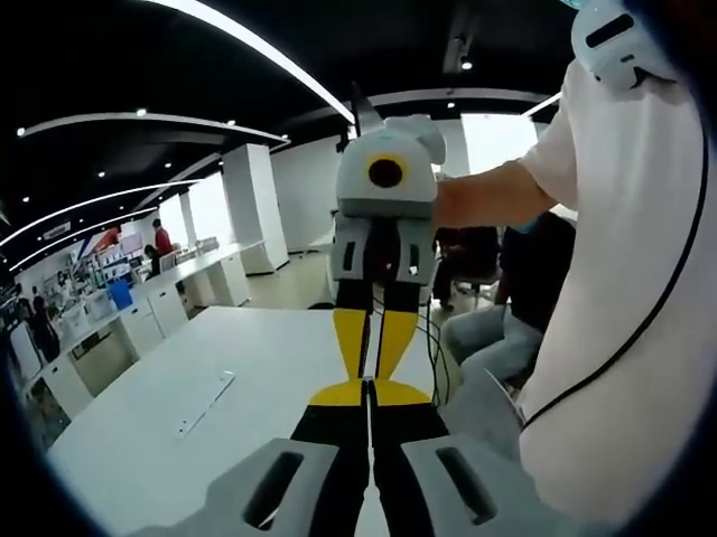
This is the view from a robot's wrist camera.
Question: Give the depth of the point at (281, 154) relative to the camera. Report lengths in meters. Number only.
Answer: 4.712

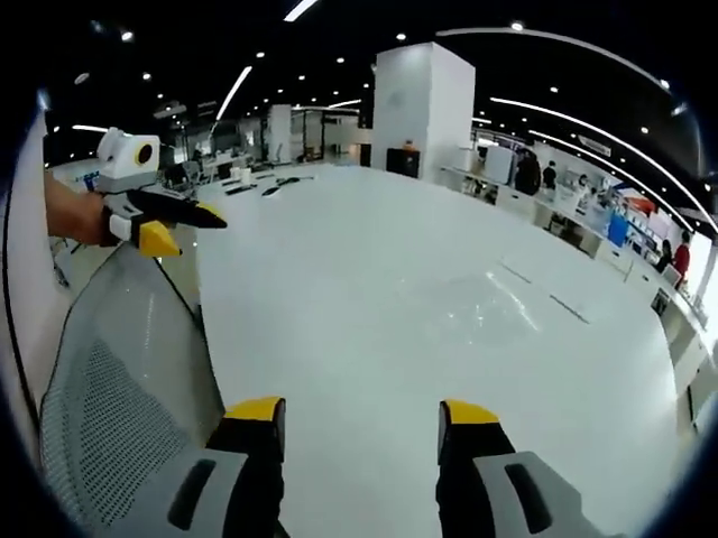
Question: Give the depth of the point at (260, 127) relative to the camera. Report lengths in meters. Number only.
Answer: 4.996

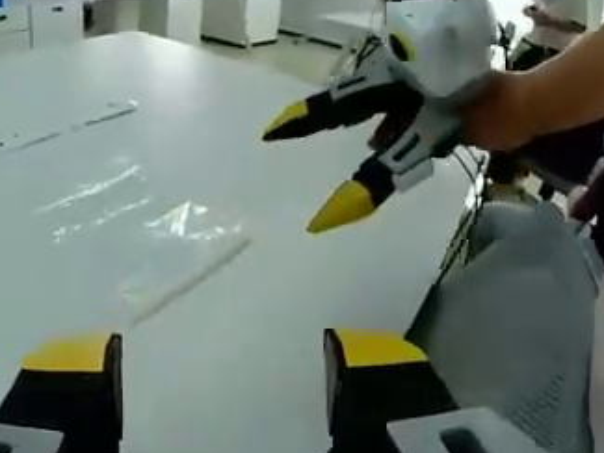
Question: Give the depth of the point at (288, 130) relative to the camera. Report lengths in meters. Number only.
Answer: 0.316

